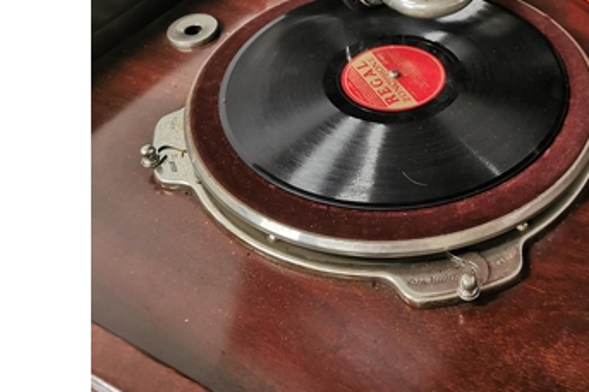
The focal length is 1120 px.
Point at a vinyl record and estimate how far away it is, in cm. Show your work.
Position in the image: (394, 104)
Edges: (218, 107), (565, 97)
Size in the image = sqrt((565 - 218)^2 + (107 - 97)^2) = 347 px
Real size: about 25.2 cm
Depth = focal length * real size / size in the image = 1120 * 25.2 / 347 = 81.3 cm
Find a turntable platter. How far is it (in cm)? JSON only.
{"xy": [358, 152], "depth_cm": 77.7}
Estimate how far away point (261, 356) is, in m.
0.70
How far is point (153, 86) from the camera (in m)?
0.89
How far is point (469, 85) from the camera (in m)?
0.83
